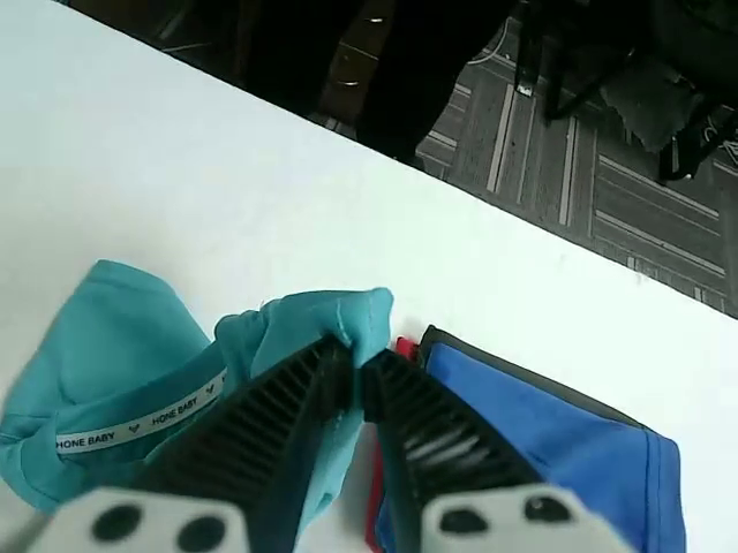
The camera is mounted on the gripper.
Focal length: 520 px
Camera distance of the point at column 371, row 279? Around 38.4 cm.
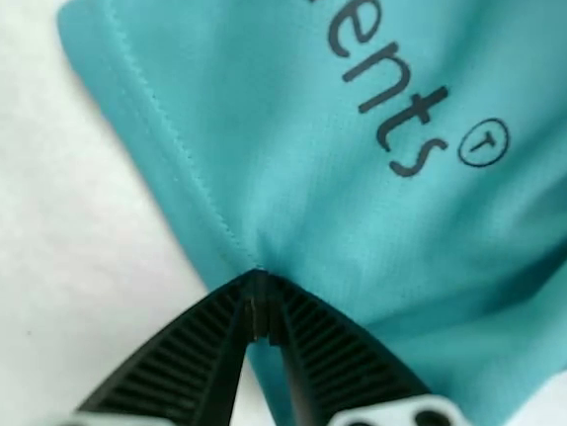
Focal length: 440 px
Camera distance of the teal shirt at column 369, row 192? Around 11.2 cm.
